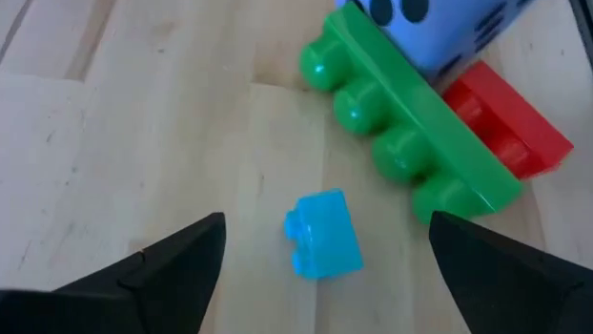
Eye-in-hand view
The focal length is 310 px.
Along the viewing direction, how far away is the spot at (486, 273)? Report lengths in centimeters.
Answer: approx. 7.7 cm
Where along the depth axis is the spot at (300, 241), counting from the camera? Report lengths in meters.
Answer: approx. 0.125 m
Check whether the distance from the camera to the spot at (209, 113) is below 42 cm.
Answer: yes
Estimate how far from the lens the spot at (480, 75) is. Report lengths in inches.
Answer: approx. 6.2 in
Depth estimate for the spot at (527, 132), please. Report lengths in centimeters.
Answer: approx. 14.9 cm
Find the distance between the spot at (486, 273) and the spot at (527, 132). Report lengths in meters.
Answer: approx. 0.107 m
